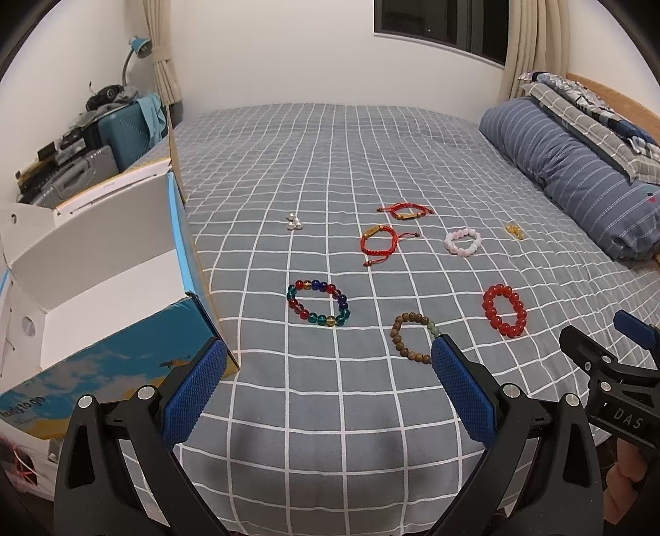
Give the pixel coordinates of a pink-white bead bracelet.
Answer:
[463,243]

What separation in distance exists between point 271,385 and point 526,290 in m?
0.35

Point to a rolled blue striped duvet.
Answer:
[578,173]

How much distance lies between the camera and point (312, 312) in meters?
0.27

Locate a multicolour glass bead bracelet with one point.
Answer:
[318, 303]

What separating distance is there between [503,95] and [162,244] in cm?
149.8

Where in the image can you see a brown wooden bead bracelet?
[415,336]

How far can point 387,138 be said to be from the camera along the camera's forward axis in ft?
2.56

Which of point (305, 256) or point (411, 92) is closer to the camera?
point (305, 256)

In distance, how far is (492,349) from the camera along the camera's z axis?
226mm

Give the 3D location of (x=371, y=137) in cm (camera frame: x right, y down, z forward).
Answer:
(14.7, -45.9, 78.1)

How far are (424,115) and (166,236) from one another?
1.12m

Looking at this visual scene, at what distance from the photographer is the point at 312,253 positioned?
0.33m

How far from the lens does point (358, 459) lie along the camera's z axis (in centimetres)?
15.9

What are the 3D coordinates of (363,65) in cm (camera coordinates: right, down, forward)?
(16.1, -93.8, 86.8)

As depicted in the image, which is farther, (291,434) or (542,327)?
(542,327)

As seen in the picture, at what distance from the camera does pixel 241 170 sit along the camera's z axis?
571mm

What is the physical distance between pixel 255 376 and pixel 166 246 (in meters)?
0.24

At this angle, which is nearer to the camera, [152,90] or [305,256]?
[305,256]

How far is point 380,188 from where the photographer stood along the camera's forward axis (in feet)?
1.63

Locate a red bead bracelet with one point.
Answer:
[504,304]

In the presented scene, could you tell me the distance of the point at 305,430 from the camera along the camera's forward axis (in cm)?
17.8

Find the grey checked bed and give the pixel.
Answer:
(330,412)
